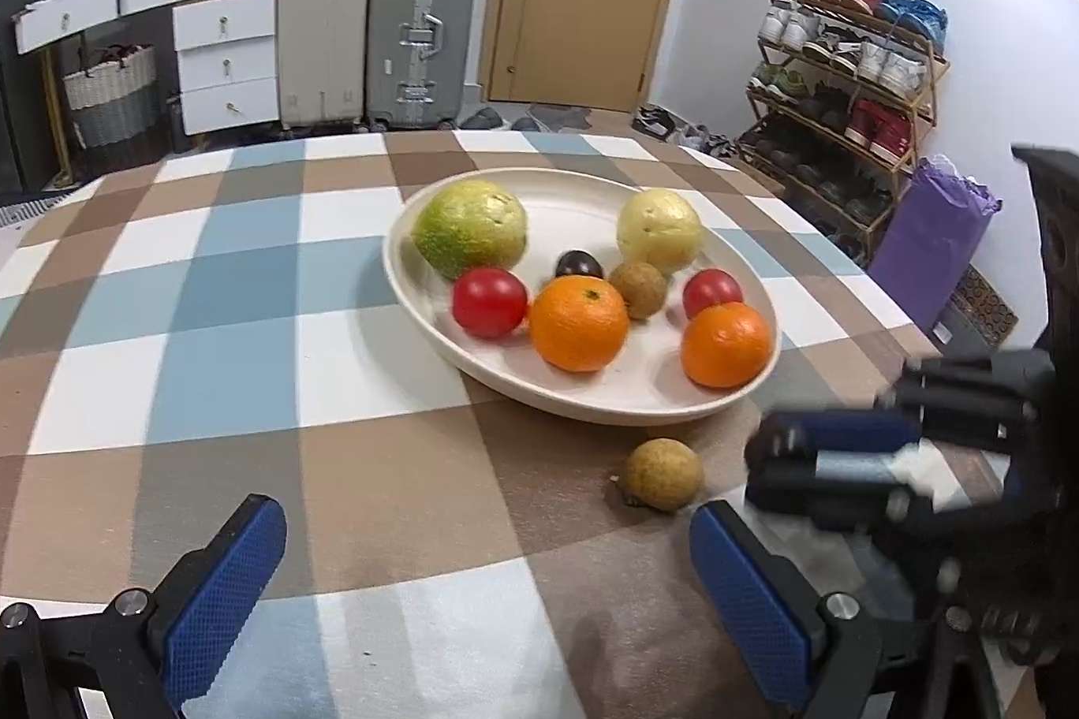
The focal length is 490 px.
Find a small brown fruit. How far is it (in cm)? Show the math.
Pixel: (642, 286)
Opposite edges: (627, 262), (656, 312)
Size in the image = √((656 - 627)² + (312 - 262)²) = 58 px
Real size ≈ 2.7 cm
Distance = focal length · real size / size in the image = 490 · 2.7 / 58 = 22.8 cm
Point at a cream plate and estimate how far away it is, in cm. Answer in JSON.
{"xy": [572, 212], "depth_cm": 29.8}
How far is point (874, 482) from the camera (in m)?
0.10
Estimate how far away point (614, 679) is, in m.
0.12
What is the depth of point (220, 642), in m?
0.07
